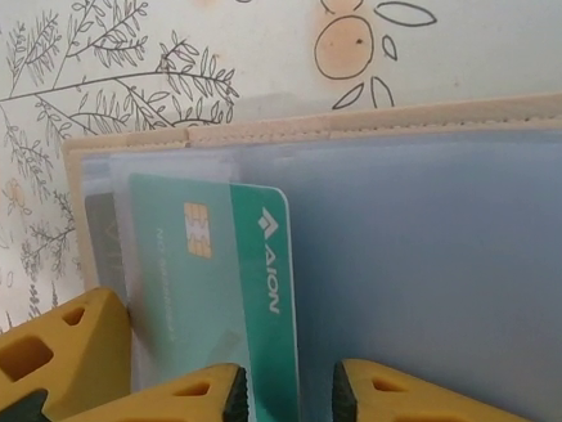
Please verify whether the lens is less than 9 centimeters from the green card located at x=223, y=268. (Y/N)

N.

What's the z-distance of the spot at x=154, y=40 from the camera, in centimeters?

Around 12.7 centimeters.

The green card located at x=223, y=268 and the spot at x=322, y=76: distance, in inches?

Estimated: 1.8 inches.

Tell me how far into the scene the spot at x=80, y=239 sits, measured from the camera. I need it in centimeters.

The camera is 17.5 centimeters from the spot at x=80, y=239.

